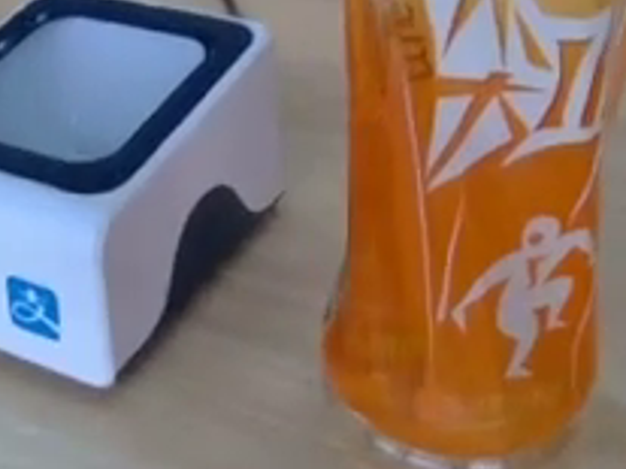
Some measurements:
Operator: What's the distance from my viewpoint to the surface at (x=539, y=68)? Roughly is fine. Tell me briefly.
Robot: 7 inches from the camera.
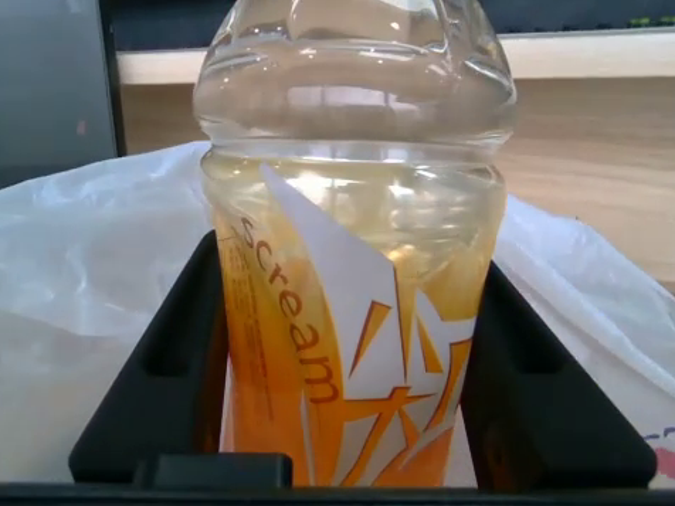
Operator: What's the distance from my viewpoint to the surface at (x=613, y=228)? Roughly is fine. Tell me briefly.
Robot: 14 inches from the camera.
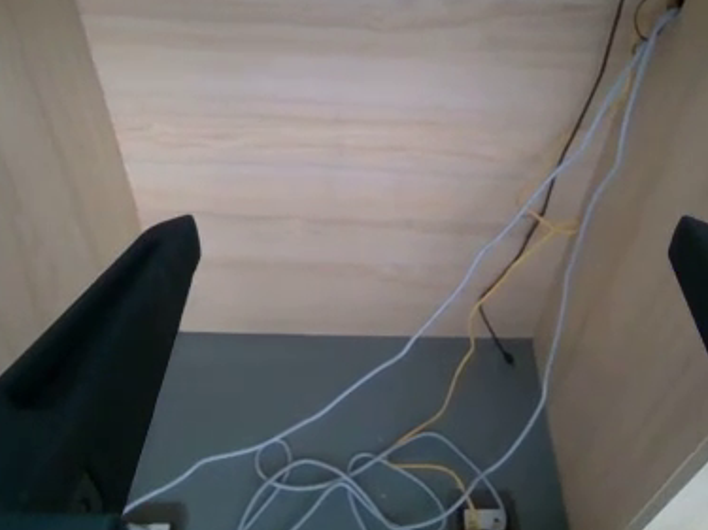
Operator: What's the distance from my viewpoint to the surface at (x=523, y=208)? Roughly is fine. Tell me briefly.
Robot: 39 inches from the camera.
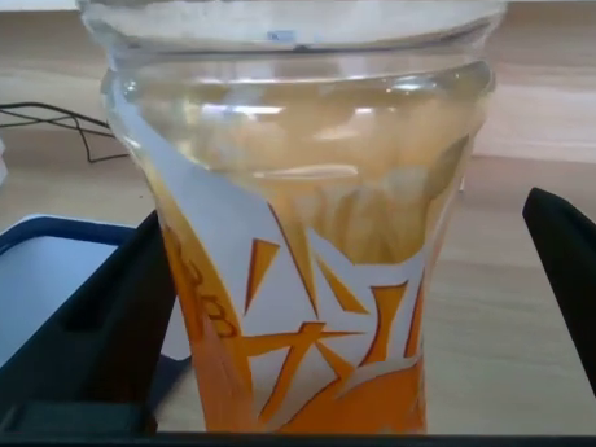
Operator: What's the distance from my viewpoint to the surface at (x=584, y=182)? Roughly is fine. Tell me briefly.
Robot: 14 inches from the camera.
